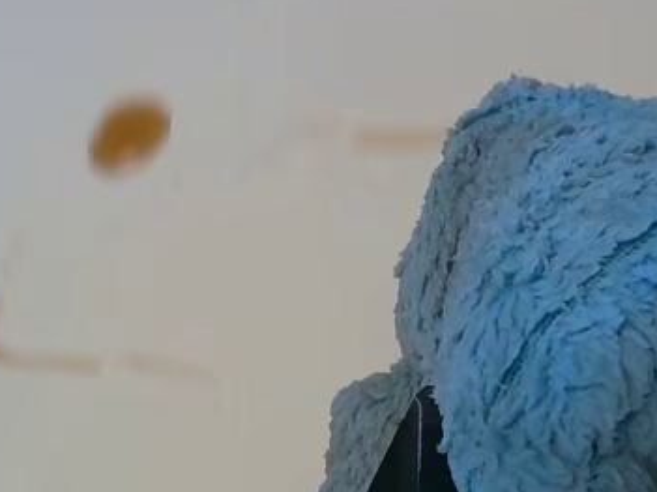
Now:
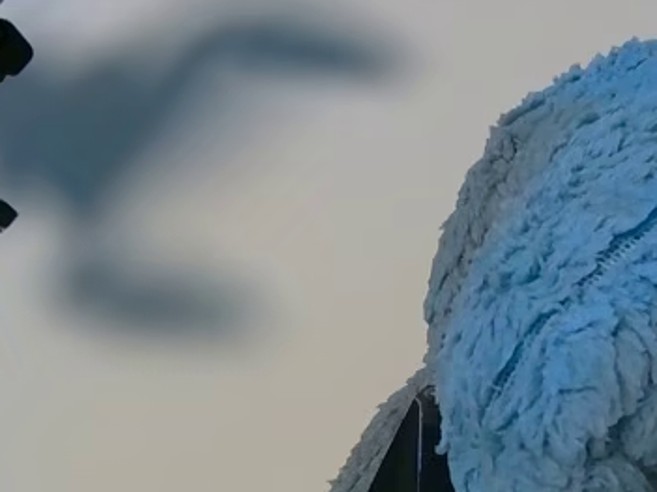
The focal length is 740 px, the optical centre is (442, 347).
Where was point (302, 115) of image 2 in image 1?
out of view
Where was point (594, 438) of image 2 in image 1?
moved
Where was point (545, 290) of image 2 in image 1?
moved
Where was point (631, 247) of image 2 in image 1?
moved
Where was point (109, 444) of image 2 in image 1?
out of view
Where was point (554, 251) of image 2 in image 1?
moved
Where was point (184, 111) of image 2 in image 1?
out of view
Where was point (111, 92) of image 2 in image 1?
out of view
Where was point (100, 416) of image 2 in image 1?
out of view
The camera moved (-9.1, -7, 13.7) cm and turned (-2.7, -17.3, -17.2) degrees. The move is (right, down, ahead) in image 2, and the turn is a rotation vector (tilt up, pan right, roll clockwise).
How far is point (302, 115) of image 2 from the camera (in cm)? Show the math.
Same point in image 1: out of view, so can't triangulate
Depth ~ 20.7 cm
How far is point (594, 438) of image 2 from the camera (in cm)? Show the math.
Same point in image 1: it moved, so can't triangulate
Depth ~ 6.9 cm
